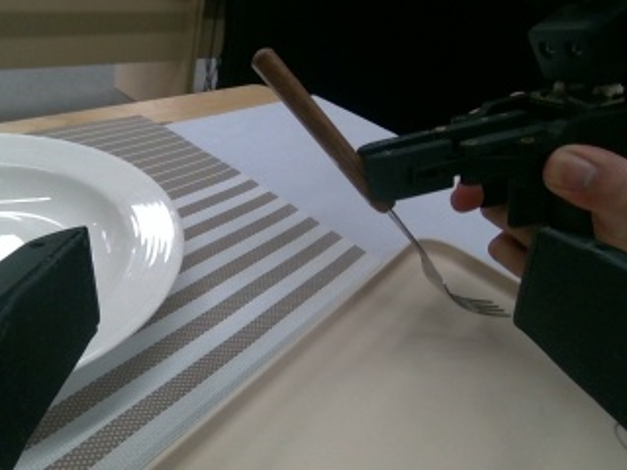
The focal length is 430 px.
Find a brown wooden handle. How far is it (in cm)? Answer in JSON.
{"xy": [267, 63], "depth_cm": 18.1}
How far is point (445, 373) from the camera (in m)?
0.253
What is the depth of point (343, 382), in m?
0.231
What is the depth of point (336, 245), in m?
0.337
